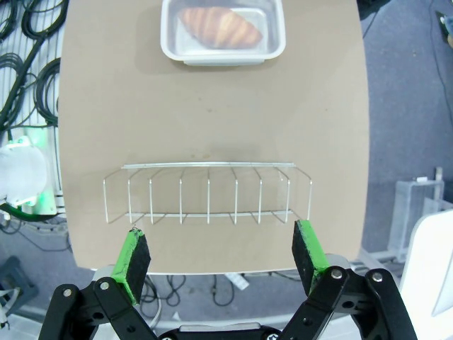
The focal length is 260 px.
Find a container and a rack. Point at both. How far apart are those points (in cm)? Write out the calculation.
Container: at (194, 42), depth ≈ 42.5 cm
Rack: at (233, 190), depth ≈ 44.3 cm
Difference across the image ≈ 28.0 cm
Depth difference = 44.3 - 42.5 = 1.8 cm
Total distance = sqrt(difference across the image^2 + depth difference^2) = sqrt(28.0^2 + 1.8^2) = 28.1 cm
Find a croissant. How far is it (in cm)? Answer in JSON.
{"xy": [217, 27], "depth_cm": 42.1}
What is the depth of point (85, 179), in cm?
43.6
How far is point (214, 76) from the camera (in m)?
0.43
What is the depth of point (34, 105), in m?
0.54
